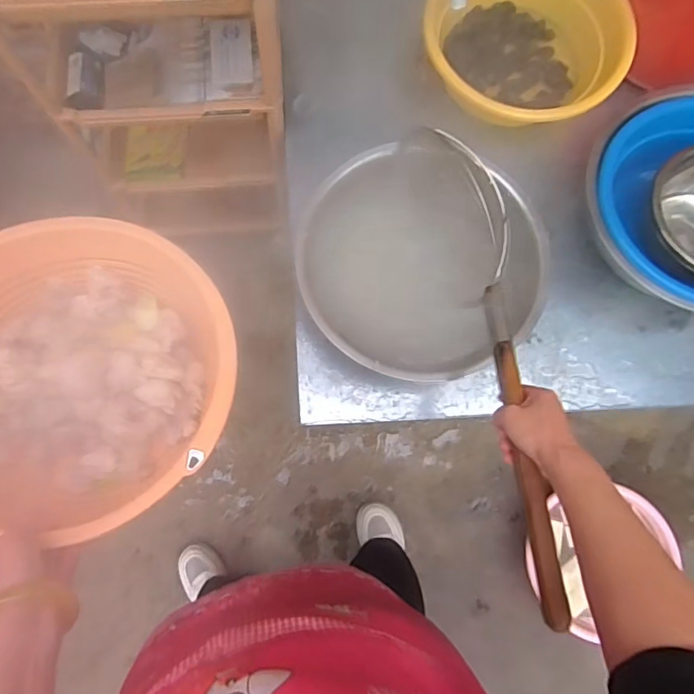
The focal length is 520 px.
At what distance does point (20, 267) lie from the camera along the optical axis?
0.60 meters

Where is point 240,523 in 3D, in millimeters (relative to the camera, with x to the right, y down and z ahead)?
(-280, 455, 1360)

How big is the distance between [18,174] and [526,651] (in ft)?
6.44

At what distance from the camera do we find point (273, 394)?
1.40 metres

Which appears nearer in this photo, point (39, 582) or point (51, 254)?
point (39, 582)

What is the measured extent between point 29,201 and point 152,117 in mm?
1056

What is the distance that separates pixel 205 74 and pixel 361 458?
978mm

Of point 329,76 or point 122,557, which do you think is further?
point 122,557

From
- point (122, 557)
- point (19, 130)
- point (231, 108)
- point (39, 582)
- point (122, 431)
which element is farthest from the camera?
point (19, 130)

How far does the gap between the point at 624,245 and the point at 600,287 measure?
0.11 m

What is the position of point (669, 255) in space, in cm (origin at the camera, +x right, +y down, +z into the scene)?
(51.8, -15.0, 88.6)

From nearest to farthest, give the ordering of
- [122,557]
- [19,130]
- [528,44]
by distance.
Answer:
[528,44], [122,557], [19,130]

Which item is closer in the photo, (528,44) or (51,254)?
(51,254)

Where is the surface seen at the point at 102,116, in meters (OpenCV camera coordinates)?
(-0.419, -0.394, 0.846)

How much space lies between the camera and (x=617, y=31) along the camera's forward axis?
917 mm

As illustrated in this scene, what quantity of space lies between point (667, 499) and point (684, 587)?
1.21 meters

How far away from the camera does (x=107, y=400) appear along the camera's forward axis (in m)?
0.60

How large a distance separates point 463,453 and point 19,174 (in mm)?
1584

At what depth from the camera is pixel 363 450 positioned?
141.6 cm

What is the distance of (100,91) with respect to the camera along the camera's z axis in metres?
0.85

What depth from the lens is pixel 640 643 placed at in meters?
0.41

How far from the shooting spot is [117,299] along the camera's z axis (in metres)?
0.64

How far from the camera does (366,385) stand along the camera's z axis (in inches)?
34.95
